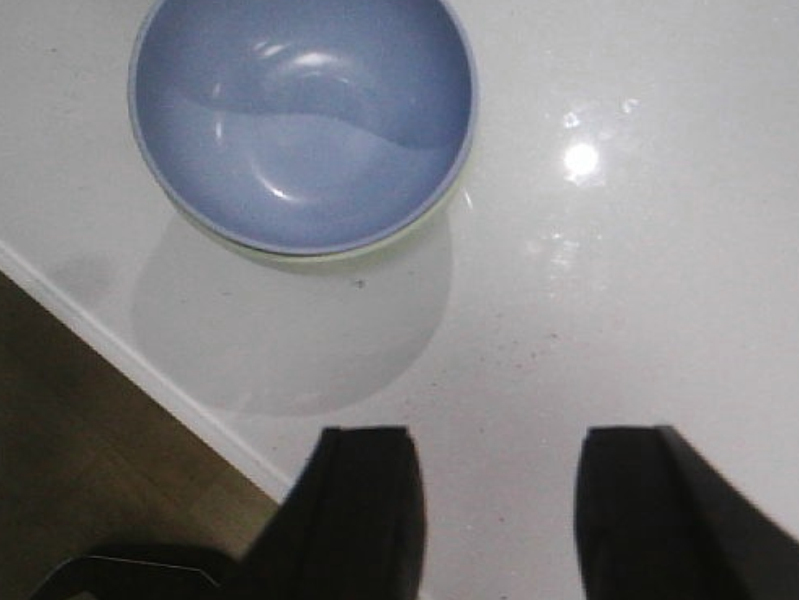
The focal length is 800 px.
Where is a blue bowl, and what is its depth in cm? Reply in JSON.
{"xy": [302, 75], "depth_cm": 37.3}
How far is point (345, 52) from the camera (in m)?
0.37
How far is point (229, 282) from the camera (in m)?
0.36
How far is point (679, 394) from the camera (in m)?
0.35
